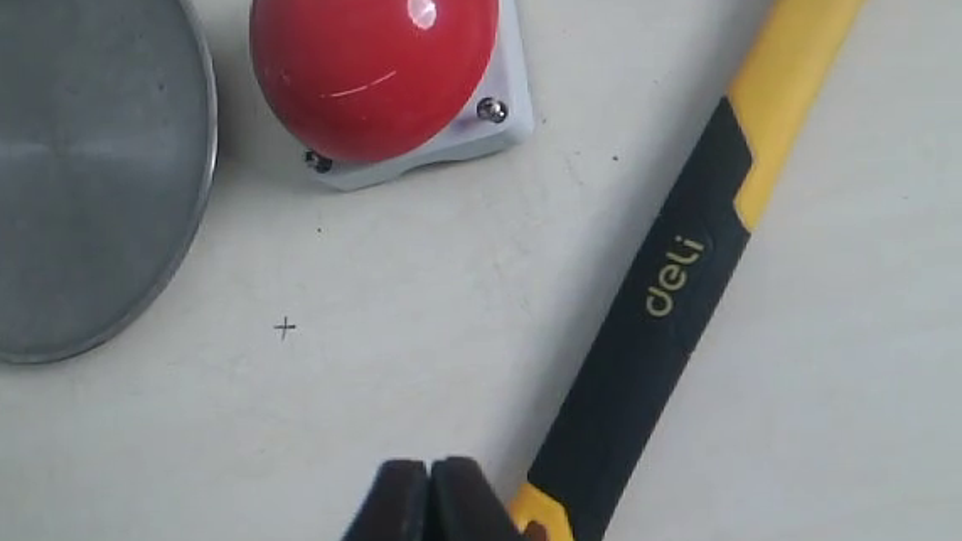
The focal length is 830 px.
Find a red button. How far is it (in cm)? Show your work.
Position in the image: (376, 9)
Edge pixels: (251, 39), (494, 39)
Size in pixels = 494 − 251 = 243 px
Actual size ≈ 8.1 cm
Depth = focal length × actual size / size in pixels = 830 × 8.1 / 243 = 27.7 cm
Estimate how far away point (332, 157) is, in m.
0.299
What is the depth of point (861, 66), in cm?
26.7
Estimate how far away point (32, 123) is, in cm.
40.4
